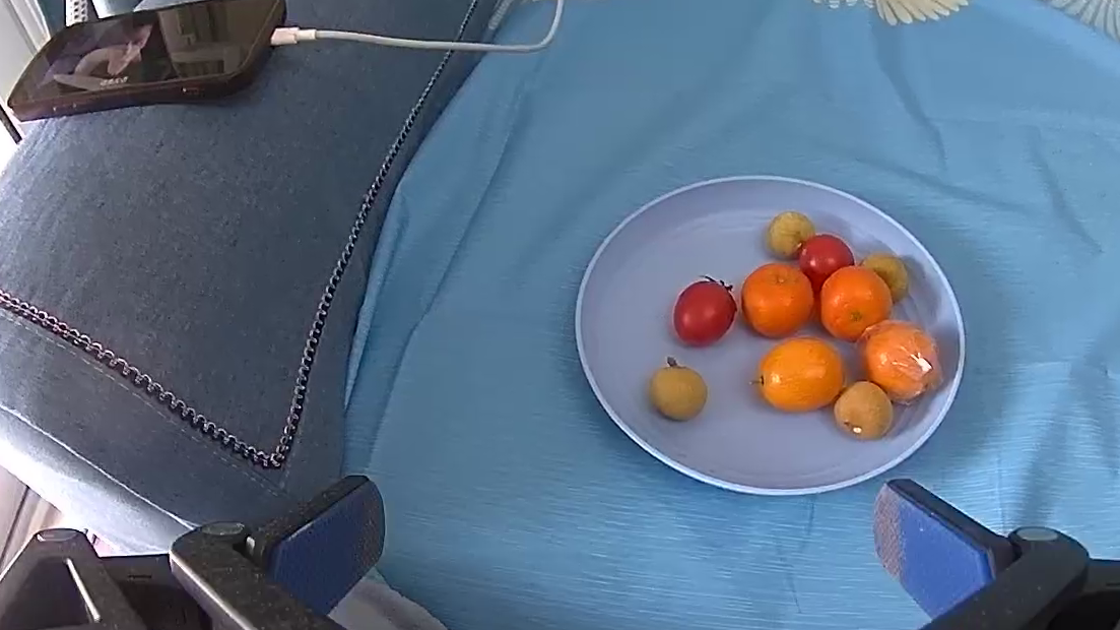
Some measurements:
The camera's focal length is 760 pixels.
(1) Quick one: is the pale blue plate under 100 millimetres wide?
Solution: No
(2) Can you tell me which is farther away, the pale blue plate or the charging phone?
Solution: The pale blue plate
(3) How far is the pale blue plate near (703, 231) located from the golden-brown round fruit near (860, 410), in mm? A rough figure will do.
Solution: 141 millimetres
